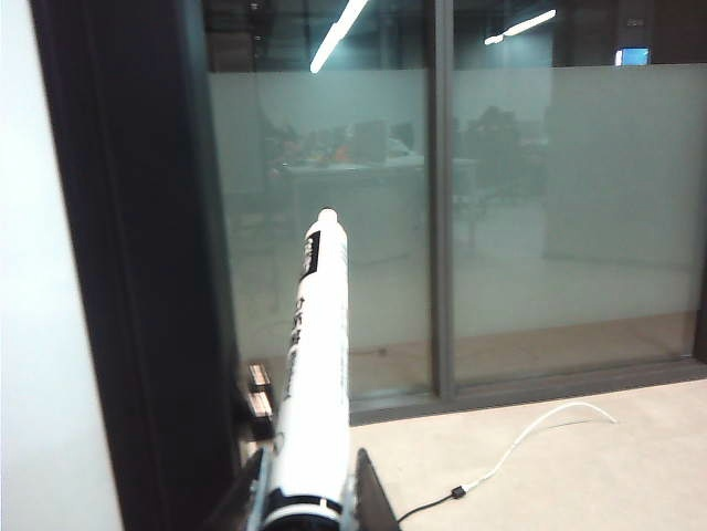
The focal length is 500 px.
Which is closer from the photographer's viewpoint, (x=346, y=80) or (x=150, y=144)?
(x=150, y=144)

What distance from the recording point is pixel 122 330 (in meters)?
0.122

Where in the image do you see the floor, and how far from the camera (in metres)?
(519, 444), 1.618 metres

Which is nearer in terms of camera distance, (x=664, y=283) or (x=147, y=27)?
(x=147, y=27)

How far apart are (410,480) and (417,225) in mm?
770

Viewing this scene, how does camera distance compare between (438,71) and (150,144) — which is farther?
(438,71)

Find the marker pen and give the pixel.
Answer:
(322, 333)

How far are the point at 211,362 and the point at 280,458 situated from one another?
0.135ft

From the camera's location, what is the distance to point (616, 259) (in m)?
1.755

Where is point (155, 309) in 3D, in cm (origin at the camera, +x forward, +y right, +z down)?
(11.9, -4.8, 1.1)

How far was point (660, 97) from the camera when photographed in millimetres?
1617

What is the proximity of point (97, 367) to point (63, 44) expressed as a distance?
2.90 inches

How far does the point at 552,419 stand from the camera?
1743 millimetres

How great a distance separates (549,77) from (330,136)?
2.278 ft

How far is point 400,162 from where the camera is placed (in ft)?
5.063

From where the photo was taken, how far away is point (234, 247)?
1.528 m

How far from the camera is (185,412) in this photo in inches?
4.95

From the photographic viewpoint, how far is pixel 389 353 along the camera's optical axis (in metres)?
1.726

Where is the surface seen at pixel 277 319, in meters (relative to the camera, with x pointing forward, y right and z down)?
(1.617, -0.265, 0.178)
